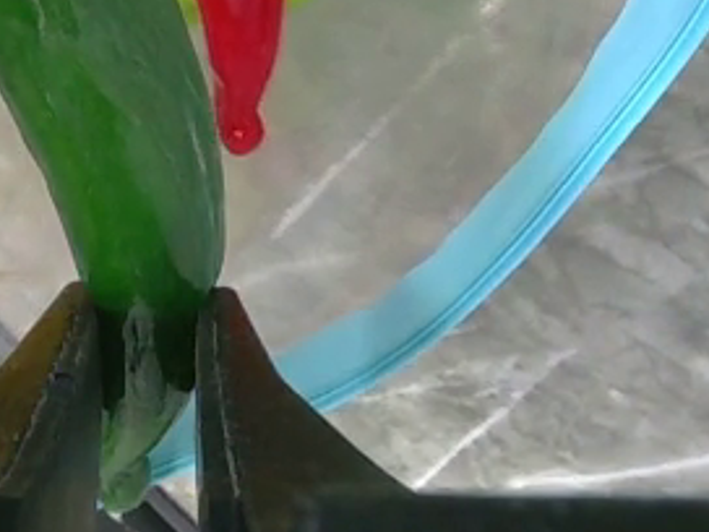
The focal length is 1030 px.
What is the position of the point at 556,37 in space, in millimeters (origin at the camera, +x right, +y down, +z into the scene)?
(47, -54, 248)

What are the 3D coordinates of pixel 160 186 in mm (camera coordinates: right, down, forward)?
(-23, -9, 119)

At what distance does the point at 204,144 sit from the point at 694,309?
0.176m

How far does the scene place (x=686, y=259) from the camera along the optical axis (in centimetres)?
26.2

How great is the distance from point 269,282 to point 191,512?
0.101 meters

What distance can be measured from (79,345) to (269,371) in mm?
23

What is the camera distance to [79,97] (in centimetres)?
10.9

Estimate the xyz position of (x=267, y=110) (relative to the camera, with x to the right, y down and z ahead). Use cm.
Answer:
(-2.4, -4.3, 27.9)

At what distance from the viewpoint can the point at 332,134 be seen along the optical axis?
277 mm

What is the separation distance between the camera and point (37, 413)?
92 millimetres

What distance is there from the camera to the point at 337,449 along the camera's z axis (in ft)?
0.291

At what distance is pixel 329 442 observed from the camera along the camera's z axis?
0.295ft

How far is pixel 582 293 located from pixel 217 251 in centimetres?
15.9

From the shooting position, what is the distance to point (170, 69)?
0.380 ft

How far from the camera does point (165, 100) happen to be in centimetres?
11.6

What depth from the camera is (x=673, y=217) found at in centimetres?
25.8
